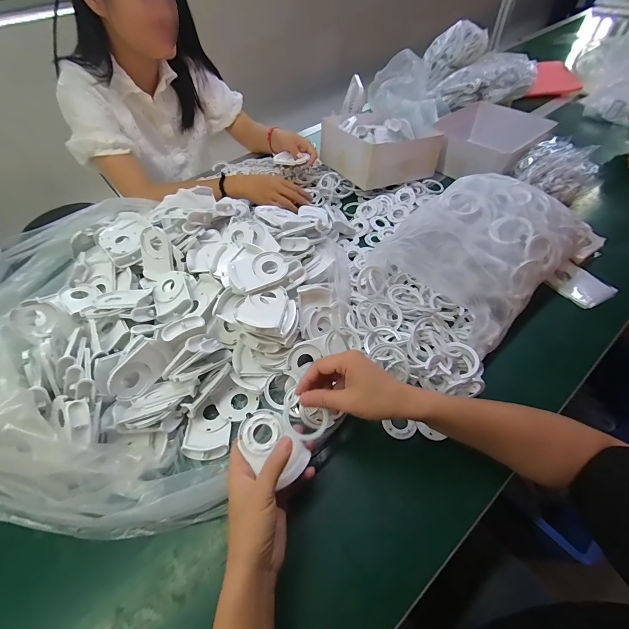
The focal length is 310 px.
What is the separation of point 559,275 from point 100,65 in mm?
999

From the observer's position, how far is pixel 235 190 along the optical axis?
676 millimetres

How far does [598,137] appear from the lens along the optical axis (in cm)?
87.5

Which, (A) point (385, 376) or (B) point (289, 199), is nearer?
(A) point (385, 376)

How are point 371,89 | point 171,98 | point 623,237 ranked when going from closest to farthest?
point 623,237, point 171,98, point 371,89

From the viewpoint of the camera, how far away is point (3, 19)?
101.3 centimetres

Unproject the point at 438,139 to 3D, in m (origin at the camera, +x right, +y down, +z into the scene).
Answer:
(0.271, -0.384, 0.678)

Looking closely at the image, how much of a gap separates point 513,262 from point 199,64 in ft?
2.89

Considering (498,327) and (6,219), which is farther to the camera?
(6,219)

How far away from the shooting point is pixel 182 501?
0.33 m

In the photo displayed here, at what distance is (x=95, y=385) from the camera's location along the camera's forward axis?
1.286ft

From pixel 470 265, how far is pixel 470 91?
0.69 metres

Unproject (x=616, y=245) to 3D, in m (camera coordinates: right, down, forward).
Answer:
(0.525, -0.119, 0.537)

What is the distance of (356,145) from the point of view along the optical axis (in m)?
0.64

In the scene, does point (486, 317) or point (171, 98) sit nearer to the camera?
point (486, 317)

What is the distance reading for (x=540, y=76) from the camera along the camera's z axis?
3.237 ft

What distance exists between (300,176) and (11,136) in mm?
1238

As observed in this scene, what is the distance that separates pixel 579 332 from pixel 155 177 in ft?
3.15

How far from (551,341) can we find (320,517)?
0.44 metres

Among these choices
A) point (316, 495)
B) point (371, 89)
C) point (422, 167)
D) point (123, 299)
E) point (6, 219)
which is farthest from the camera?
point (6, 219)

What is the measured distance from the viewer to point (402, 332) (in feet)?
1.43

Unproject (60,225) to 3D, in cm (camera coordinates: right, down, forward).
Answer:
(-48.2, -16.9, 58.6)

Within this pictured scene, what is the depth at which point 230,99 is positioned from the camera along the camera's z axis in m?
0.84
